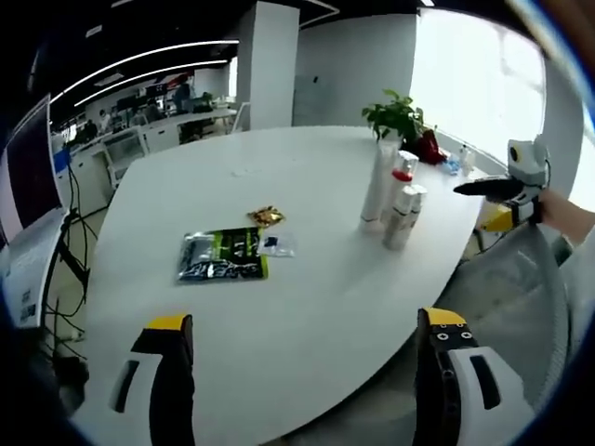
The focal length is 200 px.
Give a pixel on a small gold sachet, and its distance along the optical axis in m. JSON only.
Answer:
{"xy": [267, 216], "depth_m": 0.407}

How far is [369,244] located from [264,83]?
287.4 cm

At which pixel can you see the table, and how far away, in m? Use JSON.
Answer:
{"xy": [306, 307], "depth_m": 0.254}

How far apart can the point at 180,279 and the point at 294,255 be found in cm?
19.6

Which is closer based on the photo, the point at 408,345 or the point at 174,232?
the point at 408,345

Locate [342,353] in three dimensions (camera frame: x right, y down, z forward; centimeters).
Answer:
(5.1, 16.2, 20.1)

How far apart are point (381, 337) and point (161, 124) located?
2.880 meters

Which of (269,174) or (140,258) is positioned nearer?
(140,258)

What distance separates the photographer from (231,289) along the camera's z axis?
10.45 inches

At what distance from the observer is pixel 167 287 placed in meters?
0.247

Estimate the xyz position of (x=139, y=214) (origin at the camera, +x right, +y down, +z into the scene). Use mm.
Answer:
(-420, -22, 384)

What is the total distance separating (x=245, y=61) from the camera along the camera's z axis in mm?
2058

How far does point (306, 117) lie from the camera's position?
329.8 cm

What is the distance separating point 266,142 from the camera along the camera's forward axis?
0.868 metres

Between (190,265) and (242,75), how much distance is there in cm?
309.2

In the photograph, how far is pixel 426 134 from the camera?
86.5cm

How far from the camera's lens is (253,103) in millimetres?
2382

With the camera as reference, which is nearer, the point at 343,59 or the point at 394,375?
the point at 394,375

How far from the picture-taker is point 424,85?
1.606 meters
